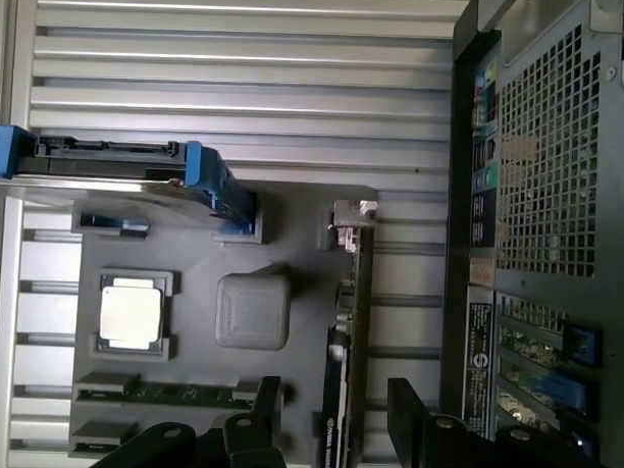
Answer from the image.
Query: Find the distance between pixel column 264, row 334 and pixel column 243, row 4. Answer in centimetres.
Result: 27.1 cm.
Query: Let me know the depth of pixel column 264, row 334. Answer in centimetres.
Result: 15.5 cm.
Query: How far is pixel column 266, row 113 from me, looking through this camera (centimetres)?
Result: 30.8 cm.
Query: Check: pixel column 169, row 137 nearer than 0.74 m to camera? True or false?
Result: True.
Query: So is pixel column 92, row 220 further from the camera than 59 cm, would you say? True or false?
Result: False.
